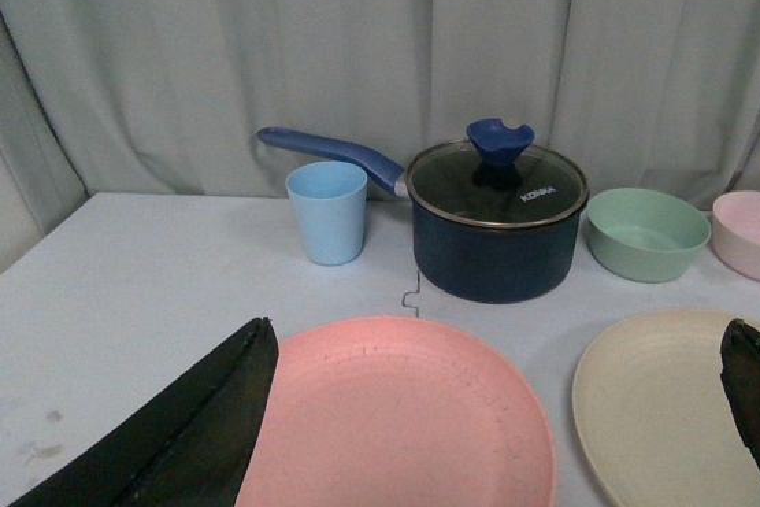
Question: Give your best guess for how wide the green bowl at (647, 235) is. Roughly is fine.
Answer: 12cm

